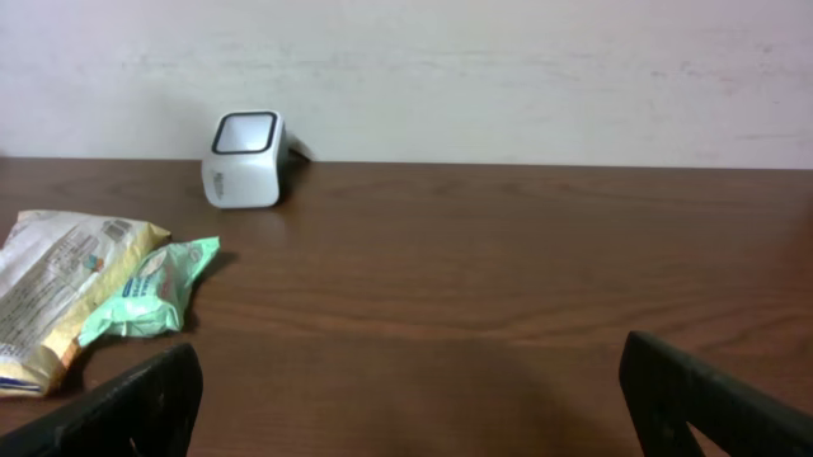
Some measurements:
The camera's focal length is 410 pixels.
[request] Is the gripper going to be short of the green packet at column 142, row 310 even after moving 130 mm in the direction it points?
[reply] yep
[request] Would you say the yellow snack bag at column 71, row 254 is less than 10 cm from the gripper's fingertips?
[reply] nope
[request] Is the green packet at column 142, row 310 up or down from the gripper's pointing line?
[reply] down
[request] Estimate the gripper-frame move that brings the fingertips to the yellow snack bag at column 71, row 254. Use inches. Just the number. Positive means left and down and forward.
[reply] [10.6, 3.4, 8.5]
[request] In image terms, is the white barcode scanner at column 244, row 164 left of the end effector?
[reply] yep
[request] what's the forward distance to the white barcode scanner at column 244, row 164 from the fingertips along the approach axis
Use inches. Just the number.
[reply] 15.1
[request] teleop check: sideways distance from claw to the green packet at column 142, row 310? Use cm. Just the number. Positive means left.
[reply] 19.5
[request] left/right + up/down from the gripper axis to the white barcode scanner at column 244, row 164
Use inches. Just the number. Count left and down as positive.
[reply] [7.2, 2.3]
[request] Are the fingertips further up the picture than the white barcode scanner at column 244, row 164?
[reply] nope
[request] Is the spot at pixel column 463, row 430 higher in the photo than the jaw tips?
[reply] nope
